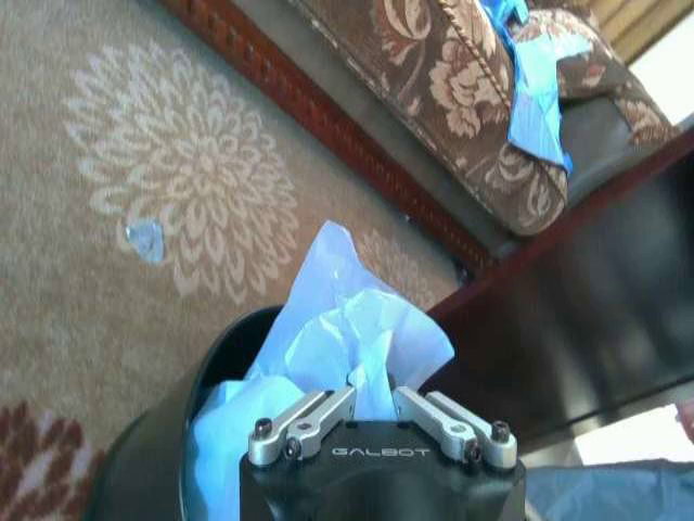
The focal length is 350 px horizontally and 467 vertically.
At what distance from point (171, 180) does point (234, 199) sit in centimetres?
12.1

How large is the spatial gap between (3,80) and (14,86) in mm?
10

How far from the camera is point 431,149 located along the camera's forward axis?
0.813m

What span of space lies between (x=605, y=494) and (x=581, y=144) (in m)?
0.917

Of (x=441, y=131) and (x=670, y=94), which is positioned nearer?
(x=441, y=131)

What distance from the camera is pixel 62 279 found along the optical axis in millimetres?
440

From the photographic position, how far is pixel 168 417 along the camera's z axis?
0.272 m

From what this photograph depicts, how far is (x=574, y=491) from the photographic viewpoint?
0.489 metres

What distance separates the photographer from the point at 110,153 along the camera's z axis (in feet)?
1.791

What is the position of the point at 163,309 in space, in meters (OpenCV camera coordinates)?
(-0.277, 0.051, 0.516)

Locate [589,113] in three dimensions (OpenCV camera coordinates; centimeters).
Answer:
(76.4, -36.2, 112.7)

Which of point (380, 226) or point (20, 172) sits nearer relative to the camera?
point (20, 172)

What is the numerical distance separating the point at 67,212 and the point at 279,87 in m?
0.432

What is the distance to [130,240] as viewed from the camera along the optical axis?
1.703ft

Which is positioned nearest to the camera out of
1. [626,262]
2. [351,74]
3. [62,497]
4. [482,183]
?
[62,497]

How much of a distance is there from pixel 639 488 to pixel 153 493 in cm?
55.3

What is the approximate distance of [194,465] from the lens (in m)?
0.245

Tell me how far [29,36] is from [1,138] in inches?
6.19

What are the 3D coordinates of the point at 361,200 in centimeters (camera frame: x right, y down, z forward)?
(2.9, -14.1, 104.2)

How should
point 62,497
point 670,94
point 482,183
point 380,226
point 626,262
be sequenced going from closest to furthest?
point 62,497 < point 626,262 < point 482,183 < point 380,226 < point 670,94

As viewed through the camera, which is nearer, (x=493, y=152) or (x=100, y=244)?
(x=100, y=244)

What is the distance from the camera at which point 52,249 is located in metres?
0.444

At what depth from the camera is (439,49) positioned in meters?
0.684
